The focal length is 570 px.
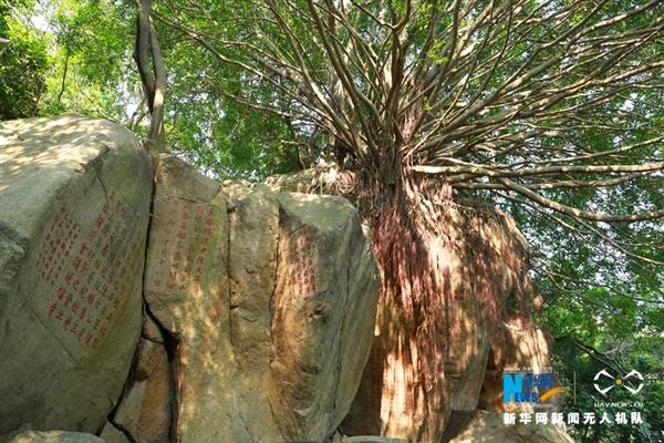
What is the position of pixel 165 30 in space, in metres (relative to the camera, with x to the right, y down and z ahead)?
(-2.36, -2.71, 8.16)

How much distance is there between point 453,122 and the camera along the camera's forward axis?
6.56 meters

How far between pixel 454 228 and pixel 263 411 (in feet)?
11.3

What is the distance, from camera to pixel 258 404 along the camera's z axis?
4.29 metres

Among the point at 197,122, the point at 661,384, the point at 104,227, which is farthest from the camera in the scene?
the point at 661,384

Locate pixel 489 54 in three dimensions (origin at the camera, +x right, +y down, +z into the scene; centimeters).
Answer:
(233, -246, 849)

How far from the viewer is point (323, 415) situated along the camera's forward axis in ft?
15.2

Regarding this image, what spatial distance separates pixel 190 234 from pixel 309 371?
1.38 m

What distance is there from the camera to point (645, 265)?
8711 millimetres

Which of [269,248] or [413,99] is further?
[413,99]

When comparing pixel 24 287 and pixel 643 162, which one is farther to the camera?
pixel 643 162

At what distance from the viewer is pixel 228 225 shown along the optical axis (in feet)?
15.2

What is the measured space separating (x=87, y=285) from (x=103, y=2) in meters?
7.56

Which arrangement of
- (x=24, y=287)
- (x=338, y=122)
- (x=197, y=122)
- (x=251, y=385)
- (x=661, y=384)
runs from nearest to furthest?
(x=24, y=287)
(x=251, y=385)
(x=338, y=122)
(x=197, y=122)
(x=661, y=384)

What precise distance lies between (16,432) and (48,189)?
49.4 inches

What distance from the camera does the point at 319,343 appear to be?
14.4 ft

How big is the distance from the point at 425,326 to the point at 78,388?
11.7 ft

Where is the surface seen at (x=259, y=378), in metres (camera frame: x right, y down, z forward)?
(-0.55, 1.20, 4.39)

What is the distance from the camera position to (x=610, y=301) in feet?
29.4

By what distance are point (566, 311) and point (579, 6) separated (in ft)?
23.0

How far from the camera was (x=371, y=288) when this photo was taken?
17.7 ft

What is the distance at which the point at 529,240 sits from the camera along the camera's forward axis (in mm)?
10750
